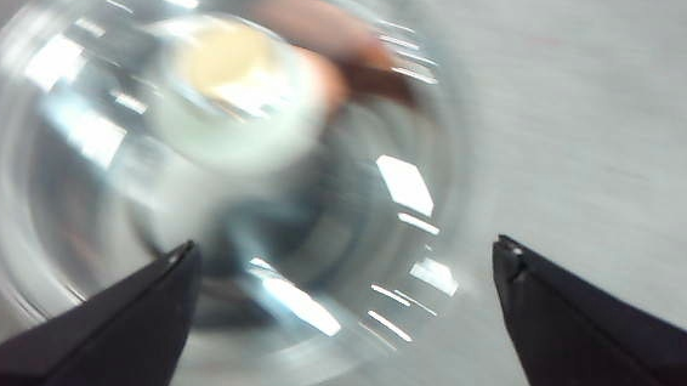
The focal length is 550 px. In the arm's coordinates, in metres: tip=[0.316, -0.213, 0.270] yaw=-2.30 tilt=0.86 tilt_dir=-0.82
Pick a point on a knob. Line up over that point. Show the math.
Knob: pixel (234, 90)
Going straight down, the gripper lands at: (309, 375)
Offset right in the image: about -0.040 m
Offset up in the image: about 0.087 m
Image right, in the arm's axes = (cos(yaw), sin(yaw)) = (cos(-2.30), sin(-2.30)) = (-0.666, -0.746)
Image up, in the arm's axes = (-sin(yaw), cos(yaw)) = (0.746, -0.666)
Move = offset right * image right + offset up * image up = -0.040 * (-0.666, -0.746) + 0.087 * (0.746, -0.666) = (0.092, -0.028) m
Goal = tip + move = (0.316, -0.213) + (0.092, -0.028) = (0.408, -0.241) m
Distance to move = sqrt(0.092^2 + (-0.028)^2) = 0.096 m
Lined up already (within 0.02 m)? 0.096 >= 0.02, so no
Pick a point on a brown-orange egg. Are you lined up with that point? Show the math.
Brown-orange egg: pixel (339, 46)
Going straight down, the gripper lands at: (309, 375)
Offset right in the image: about 0.010 m
Offset up in the image: about 0.179 m
Image right, in the arm's axes = (cos(yaw), sin(yaw)) = (cos(-2.30), sin(-2.30)) = (-0.666, -0.746)
Image up, in the arm's axes = (-sin(yaw), cos(yaw)) = (0.746, -0.666)
Move = offset right * image right + offset up * image up = 0.010 * (-0.666, -0.746) + 0.179 * (0.746, -0.666) = (0.127, -0.127) m
Goal = tip + move = (0.316, -0.213) + (0.127, -0.127) = (0.443, -0.340) m
Distance to move = sqrt(0.127^2 + (-0.127)^2) = 0.180 m
Lined up (within 0.02 m)? 0.180 >= 0.02, so no
